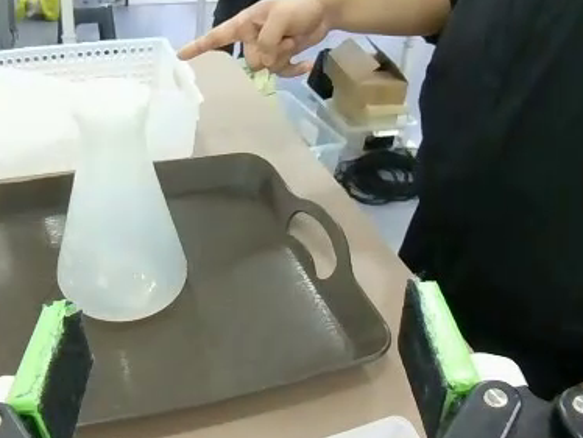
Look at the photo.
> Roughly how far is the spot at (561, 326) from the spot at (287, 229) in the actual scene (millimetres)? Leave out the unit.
279
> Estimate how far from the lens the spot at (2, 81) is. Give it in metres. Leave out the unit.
0.698
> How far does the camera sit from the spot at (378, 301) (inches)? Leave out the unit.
19.5
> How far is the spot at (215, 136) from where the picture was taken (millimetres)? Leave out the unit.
750
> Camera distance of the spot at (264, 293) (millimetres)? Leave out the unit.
487
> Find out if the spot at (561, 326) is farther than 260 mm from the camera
yes
